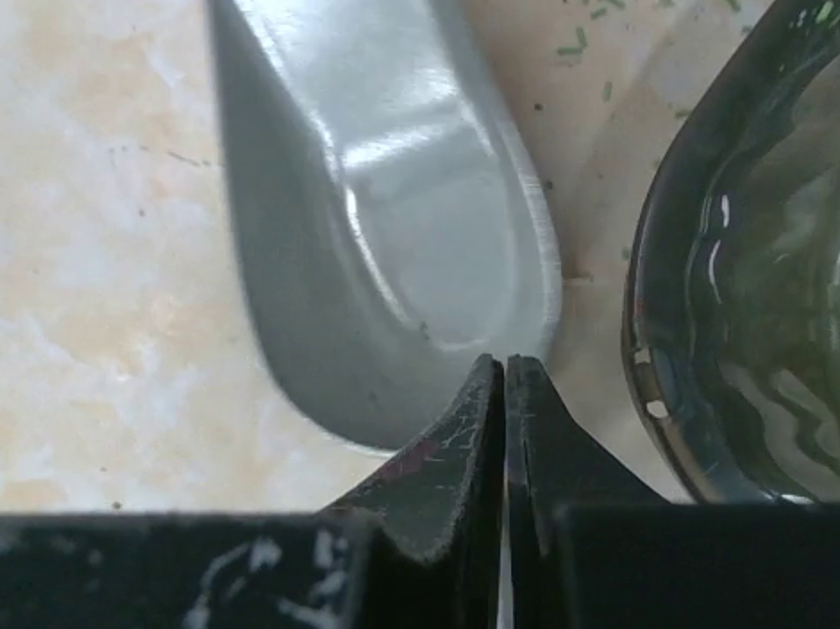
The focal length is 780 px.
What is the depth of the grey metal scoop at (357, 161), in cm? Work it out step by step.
True size ~ 7.7 cm
Opposite edges: (233, 216), (502, 99)
Apparent size = sqrt((502 - 233)**2 + (216 - 99)**2) = 293 px
Depth = focal length * true size / apparent size = 780 * 7.7 / 293 = 20.5 cm
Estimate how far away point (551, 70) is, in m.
0.221
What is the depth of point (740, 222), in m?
0.132
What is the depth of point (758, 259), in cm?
12.4
